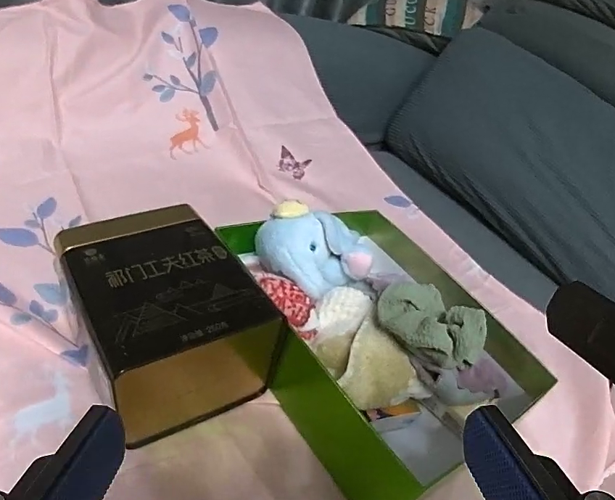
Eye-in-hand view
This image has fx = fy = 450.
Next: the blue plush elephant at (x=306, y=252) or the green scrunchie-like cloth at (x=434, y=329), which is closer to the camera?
the green scrunchie-like cloth

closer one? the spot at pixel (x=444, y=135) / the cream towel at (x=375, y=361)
the cream towel at (x=375, y=361)

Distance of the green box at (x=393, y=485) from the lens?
24.4 centimetres

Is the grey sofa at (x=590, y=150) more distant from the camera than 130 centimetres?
no

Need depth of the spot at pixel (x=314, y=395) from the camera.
29.8 centimetres

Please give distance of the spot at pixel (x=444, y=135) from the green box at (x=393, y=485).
72.7 centimetres

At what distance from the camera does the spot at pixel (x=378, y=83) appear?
93.5 centimetres

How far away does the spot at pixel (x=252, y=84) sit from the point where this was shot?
67.9 centimetres

